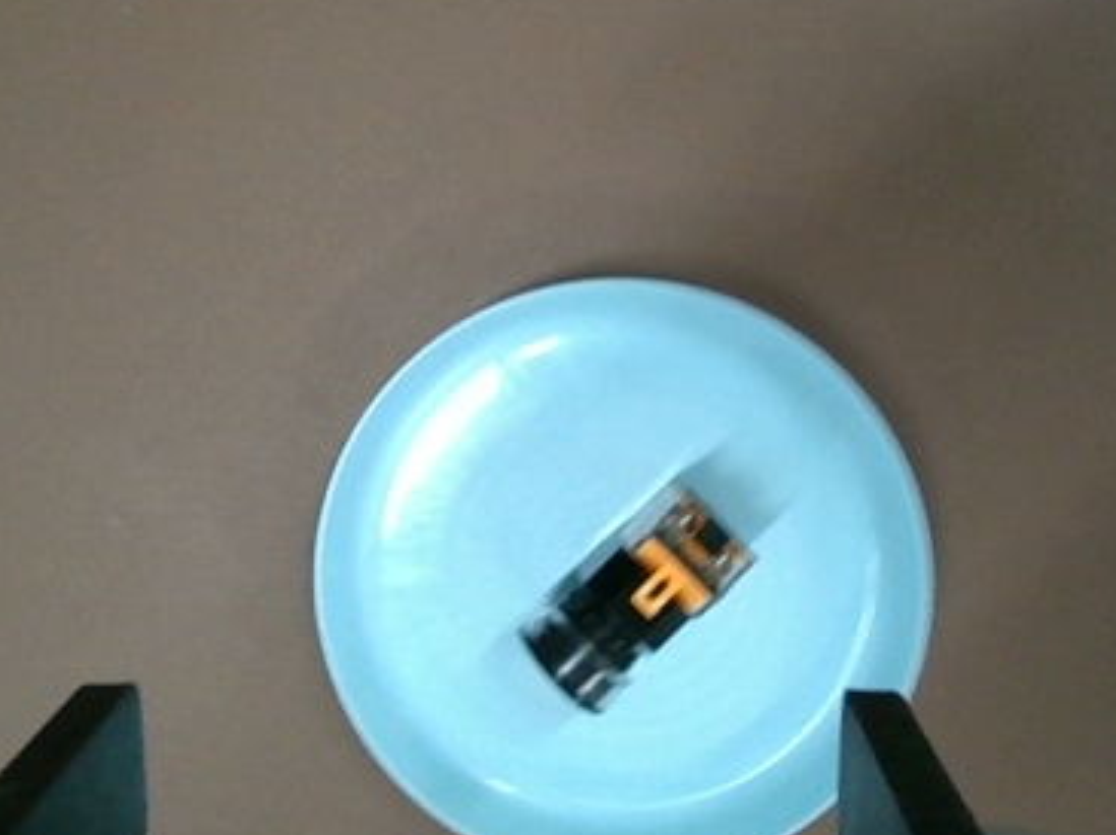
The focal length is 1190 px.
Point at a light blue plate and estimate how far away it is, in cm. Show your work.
Pixel: (535, 425)
Edges: (445, 824), (792, 330)
Span in pixels = sqrt((792 - 445)^2 + (824 - 330)^2) = 604 px
Real span: about 18.6 cm
Distance = focal length * real span / span in pixels = 1190 * 18.6 / 604 = 36.6 cm
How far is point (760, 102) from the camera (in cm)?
36.0
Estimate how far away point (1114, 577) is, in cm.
36.3
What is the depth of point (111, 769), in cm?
14.1
